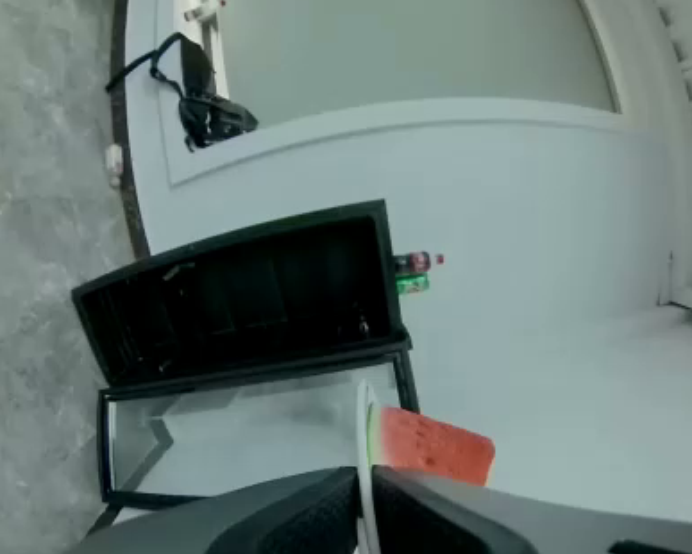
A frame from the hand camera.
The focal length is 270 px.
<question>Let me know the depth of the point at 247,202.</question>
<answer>104.3 centimeters</answer>
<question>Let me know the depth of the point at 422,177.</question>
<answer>101.7 centimeters</answer>
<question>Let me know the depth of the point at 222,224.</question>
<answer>105.3 centimeters</answer>
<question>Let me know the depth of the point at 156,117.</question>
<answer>98.5 centimeters</answer>
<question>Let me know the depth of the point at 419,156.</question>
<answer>100.9 centimeters</answer>
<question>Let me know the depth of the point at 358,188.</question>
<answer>103.1 centimeters</answer>
